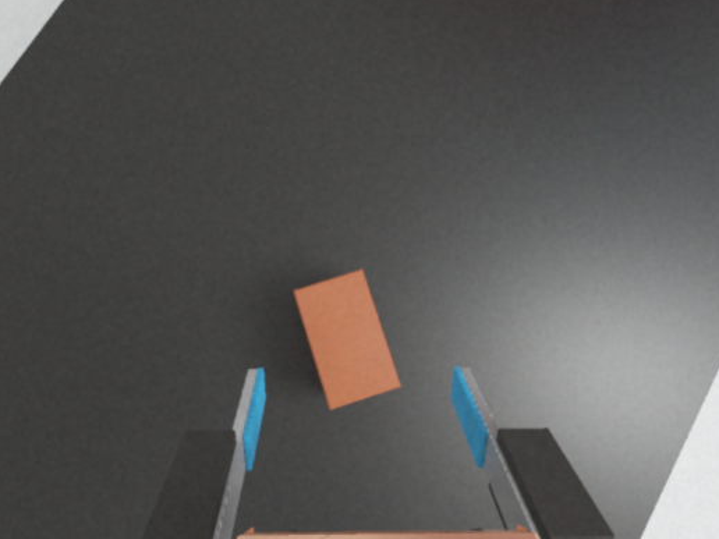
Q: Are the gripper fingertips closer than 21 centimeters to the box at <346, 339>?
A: yes
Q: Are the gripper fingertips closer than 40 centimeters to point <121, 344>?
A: yes
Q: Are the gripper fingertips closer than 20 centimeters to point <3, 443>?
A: no
